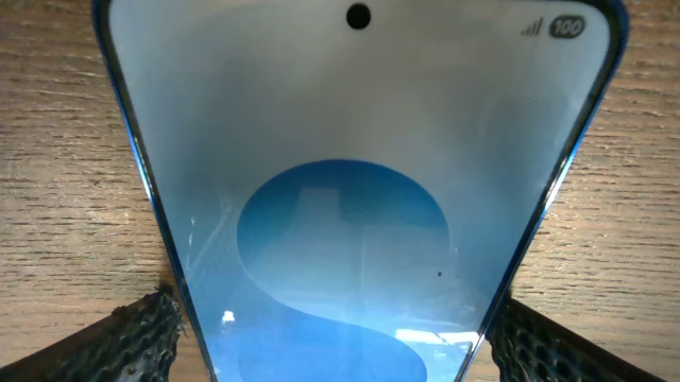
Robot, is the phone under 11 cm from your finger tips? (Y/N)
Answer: Y
